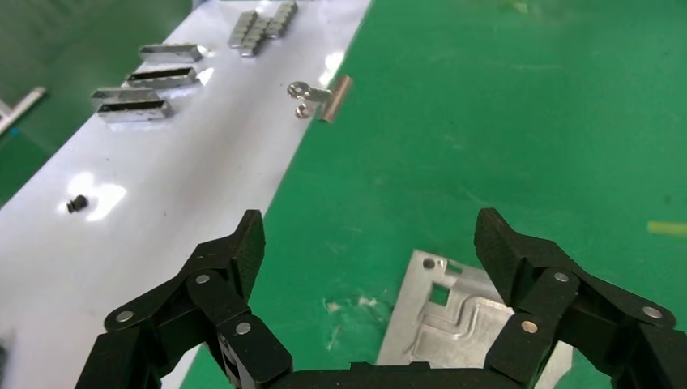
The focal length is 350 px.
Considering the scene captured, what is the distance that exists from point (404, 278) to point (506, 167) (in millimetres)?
140

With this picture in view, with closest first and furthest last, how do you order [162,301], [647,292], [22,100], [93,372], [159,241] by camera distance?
1. [93,372]
2. [162,301]
3. [647,292]
4. [159,241]
5. [22,100]

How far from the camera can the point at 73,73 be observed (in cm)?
205.8

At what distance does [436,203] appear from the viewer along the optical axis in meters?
0.298

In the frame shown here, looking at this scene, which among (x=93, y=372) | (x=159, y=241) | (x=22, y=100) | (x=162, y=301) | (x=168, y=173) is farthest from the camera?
(x=22, y=100)

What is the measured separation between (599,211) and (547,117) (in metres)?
0.110

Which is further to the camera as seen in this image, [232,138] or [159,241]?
[232,138]

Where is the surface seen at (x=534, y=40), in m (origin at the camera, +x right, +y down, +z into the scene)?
(0.221, -0.185, 0.406)

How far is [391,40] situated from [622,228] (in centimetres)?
32.2

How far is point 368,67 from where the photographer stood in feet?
1.366

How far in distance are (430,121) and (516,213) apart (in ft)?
0.410

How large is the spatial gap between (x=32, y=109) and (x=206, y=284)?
96.63 inches

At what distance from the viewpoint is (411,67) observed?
406 mm

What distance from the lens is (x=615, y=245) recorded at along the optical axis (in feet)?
0.842

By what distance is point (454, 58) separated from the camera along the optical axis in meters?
0.405

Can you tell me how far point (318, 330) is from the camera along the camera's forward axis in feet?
0.818

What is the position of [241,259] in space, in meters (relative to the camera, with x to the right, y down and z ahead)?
(-0.038, 0.023, 0.131)

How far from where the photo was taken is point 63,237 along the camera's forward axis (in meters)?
0.474

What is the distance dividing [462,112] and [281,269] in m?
0.234

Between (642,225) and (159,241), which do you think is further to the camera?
(159,241)

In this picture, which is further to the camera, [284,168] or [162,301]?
[284,168]

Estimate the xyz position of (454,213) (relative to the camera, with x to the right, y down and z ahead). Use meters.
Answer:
(0.091, 0.012, 0.290)

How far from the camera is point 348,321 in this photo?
0.250m
